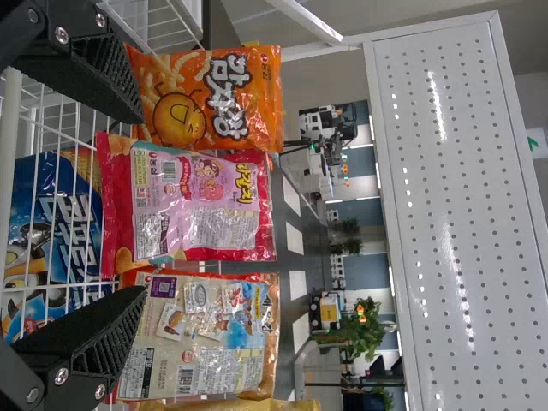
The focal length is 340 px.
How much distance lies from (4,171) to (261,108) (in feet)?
1.043

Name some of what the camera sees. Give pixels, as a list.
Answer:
- leafy green plant (364, 330)

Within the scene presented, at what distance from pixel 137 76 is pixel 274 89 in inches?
7.68

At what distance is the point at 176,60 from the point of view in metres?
0.467

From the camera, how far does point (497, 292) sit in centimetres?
41.8

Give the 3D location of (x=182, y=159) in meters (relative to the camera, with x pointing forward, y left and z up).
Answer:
(0.441, 0.124, 0.057)

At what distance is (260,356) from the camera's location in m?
0.449

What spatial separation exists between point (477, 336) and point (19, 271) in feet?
1.900

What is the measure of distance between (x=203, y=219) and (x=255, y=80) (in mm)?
214

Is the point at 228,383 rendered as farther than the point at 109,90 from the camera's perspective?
Yes

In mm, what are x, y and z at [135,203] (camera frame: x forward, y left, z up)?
(404, 170, 0)

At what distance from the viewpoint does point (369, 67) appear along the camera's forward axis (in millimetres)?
503

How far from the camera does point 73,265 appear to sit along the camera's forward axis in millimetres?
437

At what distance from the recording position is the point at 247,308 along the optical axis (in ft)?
1.499

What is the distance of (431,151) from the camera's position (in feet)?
1.524

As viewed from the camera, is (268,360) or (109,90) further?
(268,360)

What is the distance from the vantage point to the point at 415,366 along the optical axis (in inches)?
16.39
